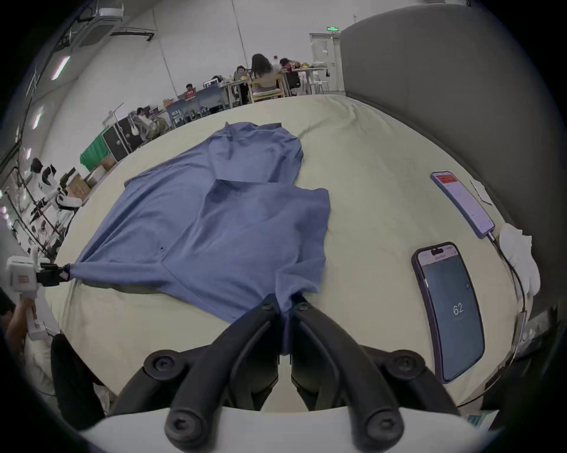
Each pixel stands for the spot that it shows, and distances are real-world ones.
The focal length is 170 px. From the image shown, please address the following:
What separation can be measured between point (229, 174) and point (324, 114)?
0.482m

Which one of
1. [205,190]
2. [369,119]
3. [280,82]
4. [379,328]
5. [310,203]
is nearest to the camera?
[379,328]

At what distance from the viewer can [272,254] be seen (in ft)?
0.513

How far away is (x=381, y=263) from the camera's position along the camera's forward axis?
0.173 m

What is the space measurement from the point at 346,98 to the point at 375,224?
3.225 ft

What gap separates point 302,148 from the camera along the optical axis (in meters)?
0.362

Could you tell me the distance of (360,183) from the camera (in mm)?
262

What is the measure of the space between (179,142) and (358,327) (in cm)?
93.7

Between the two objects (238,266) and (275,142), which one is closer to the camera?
(238,266)

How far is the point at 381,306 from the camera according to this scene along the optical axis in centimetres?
14.4

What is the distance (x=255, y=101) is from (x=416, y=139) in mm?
2825

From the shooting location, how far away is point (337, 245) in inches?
7.81

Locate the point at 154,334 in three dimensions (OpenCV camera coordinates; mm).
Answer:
(-173, 144, 150)

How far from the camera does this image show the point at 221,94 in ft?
7.234

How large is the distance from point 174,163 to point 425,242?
2.089ft

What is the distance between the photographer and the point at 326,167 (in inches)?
11.89

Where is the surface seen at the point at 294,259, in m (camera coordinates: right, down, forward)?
(0.010, 0.029, 0.150)

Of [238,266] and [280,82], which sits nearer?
[238,266]

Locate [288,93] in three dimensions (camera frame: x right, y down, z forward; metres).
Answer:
(0.086, -2.417, 2.410)

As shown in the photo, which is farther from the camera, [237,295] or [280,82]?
[280,82]

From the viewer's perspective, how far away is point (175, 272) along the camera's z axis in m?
0.160

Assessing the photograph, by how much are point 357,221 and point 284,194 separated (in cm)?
11.3

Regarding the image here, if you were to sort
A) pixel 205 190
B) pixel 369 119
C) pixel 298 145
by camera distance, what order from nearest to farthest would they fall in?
pixel 205 190
pixel 298 145
pixel 369 119
